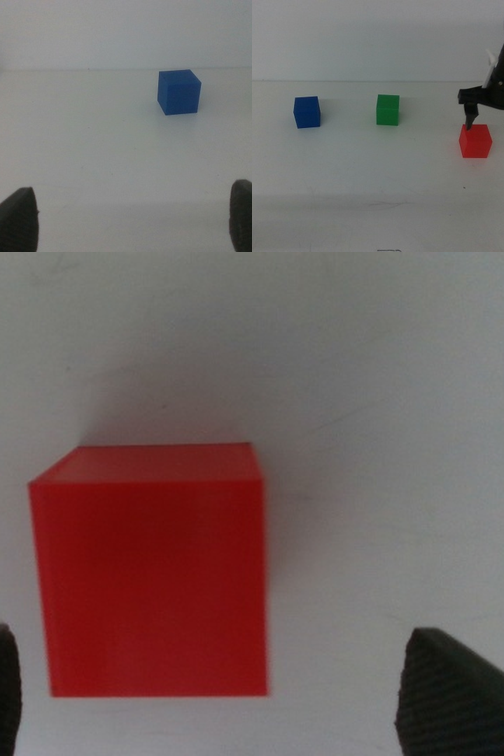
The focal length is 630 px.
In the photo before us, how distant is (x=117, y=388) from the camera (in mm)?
173

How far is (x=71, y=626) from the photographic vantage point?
0.456 ft

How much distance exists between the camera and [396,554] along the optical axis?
192 mm

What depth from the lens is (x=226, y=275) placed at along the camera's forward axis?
0.17 meters

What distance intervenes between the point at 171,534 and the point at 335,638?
0.08 m

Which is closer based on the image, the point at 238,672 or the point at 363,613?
the point at 238,672

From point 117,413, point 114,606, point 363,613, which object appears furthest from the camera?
point 363,613

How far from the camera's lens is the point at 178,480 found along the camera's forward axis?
13.4 cm

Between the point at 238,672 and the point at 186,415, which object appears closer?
the point at 238,672

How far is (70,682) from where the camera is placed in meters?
0.14

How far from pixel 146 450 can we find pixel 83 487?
43 millimetres

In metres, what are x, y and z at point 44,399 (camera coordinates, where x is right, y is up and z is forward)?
(-0.058, 0.029, 0.172)

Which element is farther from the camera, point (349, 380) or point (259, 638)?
point (349, 380)

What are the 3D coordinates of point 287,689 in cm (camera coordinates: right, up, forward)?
(1.1, -5.8, 20.0)

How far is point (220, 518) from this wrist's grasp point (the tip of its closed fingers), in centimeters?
3.5

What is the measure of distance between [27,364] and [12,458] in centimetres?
2.7

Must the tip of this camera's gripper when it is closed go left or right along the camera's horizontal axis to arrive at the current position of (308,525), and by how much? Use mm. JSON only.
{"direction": "right", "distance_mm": 24}

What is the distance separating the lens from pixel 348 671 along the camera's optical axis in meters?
0.20

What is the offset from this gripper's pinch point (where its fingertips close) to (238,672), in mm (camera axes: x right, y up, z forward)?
(5, -9, 32)

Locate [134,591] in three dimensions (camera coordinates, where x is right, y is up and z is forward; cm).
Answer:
(-2.6, -1.9, 13.7)

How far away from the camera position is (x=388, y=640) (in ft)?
0.65

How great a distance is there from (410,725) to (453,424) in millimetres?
95

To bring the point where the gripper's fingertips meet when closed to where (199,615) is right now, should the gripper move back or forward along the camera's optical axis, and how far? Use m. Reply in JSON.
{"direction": "forward", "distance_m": 0.023}

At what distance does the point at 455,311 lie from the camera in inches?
7.04

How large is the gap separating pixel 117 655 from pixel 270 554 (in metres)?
0.06

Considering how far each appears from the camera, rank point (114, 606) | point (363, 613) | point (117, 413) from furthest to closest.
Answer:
point (363, 613), point (117, 413), point (114, 606)

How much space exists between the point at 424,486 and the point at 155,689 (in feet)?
0.32
